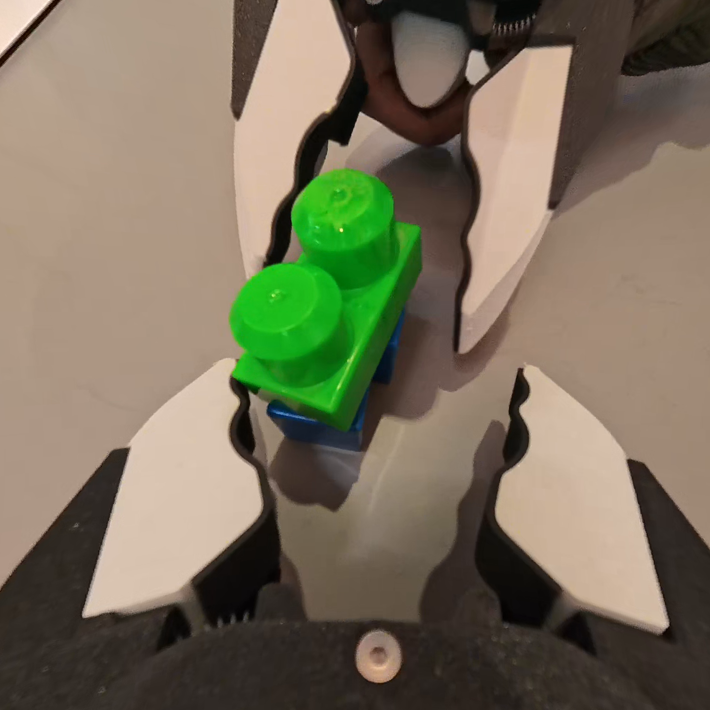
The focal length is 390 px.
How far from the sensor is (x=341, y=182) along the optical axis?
0.340 ft

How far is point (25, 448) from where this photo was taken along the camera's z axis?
160mm

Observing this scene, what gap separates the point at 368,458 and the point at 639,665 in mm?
114

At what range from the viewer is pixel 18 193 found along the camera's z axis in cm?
21.3

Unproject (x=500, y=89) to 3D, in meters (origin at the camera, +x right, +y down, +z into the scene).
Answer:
(0.043, -0.076, 0.116)

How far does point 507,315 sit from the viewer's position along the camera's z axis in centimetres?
18.2

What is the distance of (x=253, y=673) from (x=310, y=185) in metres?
0.101

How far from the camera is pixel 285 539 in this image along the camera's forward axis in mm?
143

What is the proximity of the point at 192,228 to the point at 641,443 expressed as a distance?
23.0 cm

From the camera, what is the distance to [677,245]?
19.7cm

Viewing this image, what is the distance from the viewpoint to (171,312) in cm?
18.4

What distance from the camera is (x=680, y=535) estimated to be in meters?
0.063

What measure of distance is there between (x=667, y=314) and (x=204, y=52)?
0.298m

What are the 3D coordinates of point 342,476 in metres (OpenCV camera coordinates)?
(-0.004, 0.049, 0.153)

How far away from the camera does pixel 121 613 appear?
0.186ft

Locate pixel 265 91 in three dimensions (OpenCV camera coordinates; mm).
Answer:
(-26, -80, 129)

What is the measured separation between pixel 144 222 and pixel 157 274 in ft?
0.105

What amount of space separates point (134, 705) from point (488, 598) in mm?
47
